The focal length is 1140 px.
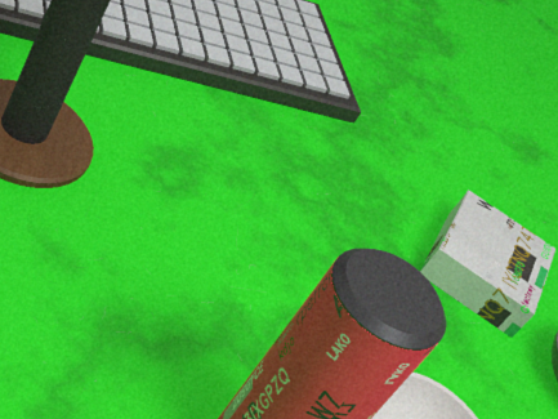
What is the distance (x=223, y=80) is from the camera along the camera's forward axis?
76.2 centimetres

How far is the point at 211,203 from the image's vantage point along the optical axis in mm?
678

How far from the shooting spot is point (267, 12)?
2.756 feet

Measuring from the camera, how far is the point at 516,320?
71.6 cm

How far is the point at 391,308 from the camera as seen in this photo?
1.514ft

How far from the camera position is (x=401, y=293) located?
472 millimetres

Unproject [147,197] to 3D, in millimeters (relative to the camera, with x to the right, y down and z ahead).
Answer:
(-76, -7, 653)

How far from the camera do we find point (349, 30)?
918 millimetres

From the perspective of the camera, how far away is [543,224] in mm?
840

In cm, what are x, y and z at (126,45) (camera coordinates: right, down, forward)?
(-9.8, -10.6, 72.8)

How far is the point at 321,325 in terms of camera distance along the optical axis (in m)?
0.466
